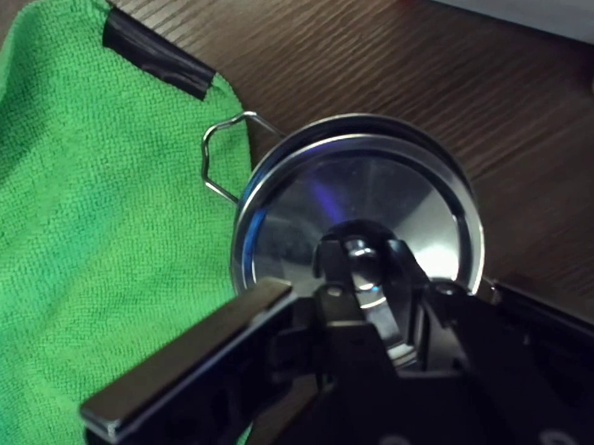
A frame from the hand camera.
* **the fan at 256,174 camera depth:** Fan not visible
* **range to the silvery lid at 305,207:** 187 mm
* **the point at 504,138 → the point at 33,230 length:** 218 mm
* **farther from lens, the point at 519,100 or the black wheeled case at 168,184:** No black wheeled case in this image
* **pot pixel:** 361,125
